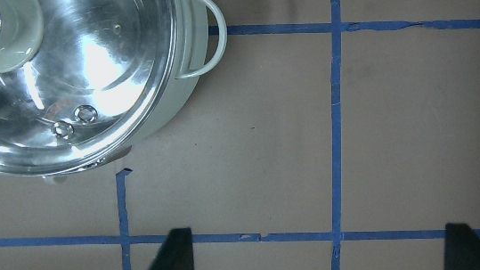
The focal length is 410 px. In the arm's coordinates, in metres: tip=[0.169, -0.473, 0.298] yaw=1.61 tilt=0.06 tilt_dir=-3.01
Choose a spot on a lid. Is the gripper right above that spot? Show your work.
Lid: pixel (85, 5)
Spot straight below the gripper: (298, 123)
Error right in the image ≈ -0.209 m
Error up in the image ≈ 0.130 m
Image right, in the arm's axes = (cos(yaw), sin(yaw)) = (cos(1.61), sin(1.61)) = (-0.039, 0.999)
Image up, in the arm's axes = (-sin(yaw), cos(yaw)) = (-0.999, -0.039)
Move = error right × image right + error up × image up = -0.209 × (-0.039, 0.999) + 0.130 × (-0.999, -0.039) = (-0.122, -0.214) m
Goal = tip + move = (0.169, -0.473) + (-0.122, -0.214) = (0.047, -0.687) m
Length of the move = √((-0.122)² + (-0.214)²) = 0.246 m
Lined up (within 0.02 m)? 0.246 ≥ 0.02, so no
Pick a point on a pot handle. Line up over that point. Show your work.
Pot handle: pixel (223, 29)
Spot straight below the gripper: (298, 123)
Error right in the image ≈ -0.061 m
Error up in the image ≈ 0.095 m
Image right, in the arm's axes = (cos(yaw), sin(yaw)) = (cos(1.61), sin(1.61)) = (-0.039, 0.999)
Image up, in the arm's axes = (-sin(yaw), cos(yaw)) = (-0.999, -0.039)
Move = error right × image right + error up × image up = -0.061 × (-0.039, 0.999) + 0.095 × (-0.999, -0.039) = (-0.093, -0.065) m
Goal = tip + move = (0.169, -0.473) + (-0.093, -0.065) = (0.076, -0.538) m
Length of the move = √((-0.093)² + (-0.065)²) = 0.113 m
Lined up already (within 0.02 m)? 0.113 ≥ 0.02, so no
